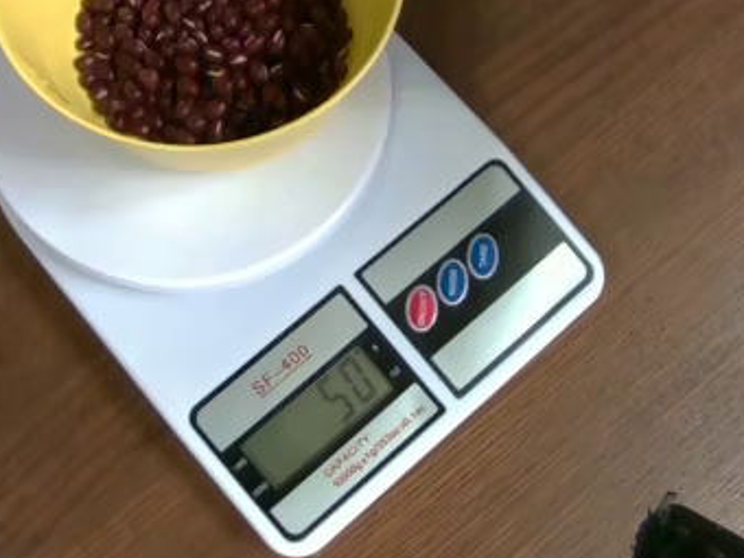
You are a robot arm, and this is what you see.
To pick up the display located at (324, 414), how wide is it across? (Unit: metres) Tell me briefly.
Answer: Edge to edge, the display located at (324, 414) spans 0.020 m.
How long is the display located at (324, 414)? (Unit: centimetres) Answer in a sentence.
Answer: The true length of the display located at (324, 414), not its pixel size, is 5.1 cm.
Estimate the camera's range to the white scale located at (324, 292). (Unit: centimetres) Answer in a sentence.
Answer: Relative to the camera, the white scale located at (324, 292) sits at a depth of 24.2 cm.
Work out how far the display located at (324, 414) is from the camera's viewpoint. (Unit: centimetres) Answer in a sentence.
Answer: The display located at (324, 414) has a depth from the camera of 23.8 cm.
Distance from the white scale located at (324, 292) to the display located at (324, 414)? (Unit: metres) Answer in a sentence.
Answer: In the real scene, the display located at (324, 414) and the white scale located at (324, 292) are separated by 0.041 m, point to point.
